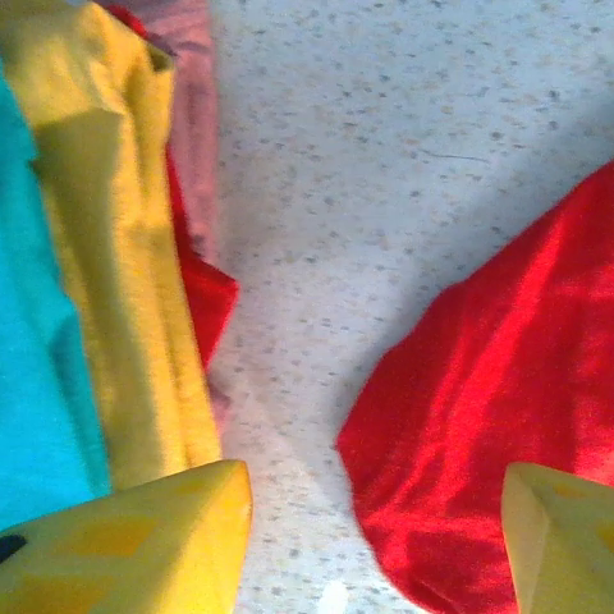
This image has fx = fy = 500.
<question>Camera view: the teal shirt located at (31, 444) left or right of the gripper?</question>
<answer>left</answer>
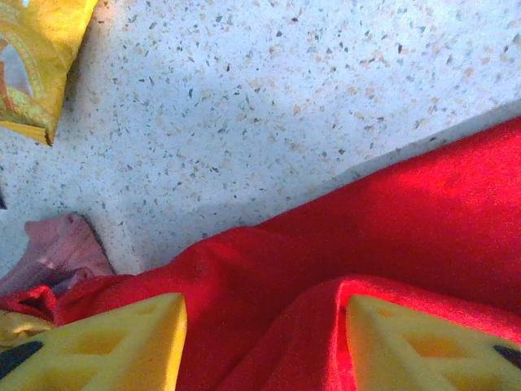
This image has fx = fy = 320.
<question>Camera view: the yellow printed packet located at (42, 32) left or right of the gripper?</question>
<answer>left</answer>
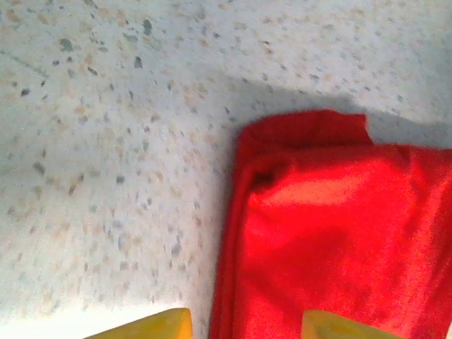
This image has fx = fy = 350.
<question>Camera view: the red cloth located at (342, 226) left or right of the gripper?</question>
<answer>right</answer>
